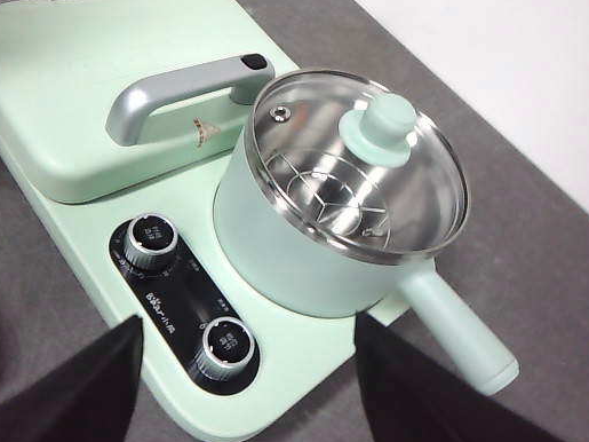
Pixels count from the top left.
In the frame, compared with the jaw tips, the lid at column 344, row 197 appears higher.
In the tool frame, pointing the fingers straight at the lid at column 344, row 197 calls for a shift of 0.074 m to the right and 0.065 m down.
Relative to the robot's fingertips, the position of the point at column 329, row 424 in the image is lower.
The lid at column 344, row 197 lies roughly 0.285 m from the fingertips.
